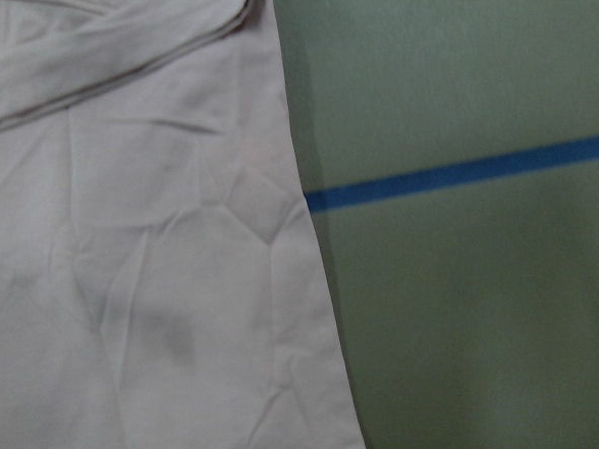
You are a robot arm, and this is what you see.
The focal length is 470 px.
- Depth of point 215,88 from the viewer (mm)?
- Point 215,88 lies at roughly 211 mm from the camera.
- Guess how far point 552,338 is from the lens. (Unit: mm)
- From the viewpoint of this photo, point 552,338 is 193 mm away.
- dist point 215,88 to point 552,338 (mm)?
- From point 215,88 to point 552,338 it is 179 mm.
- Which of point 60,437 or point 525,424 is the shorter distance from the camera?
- Between point 60,437 and point 525,424, the one closer to the camera is point 525,424.
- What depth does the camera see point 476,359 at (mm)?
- The range from the camera to point 476,359 is 198 mm.
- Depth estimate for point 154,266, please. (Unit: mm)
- In this image, the depth of point 154,266 is roughly 216 mm.
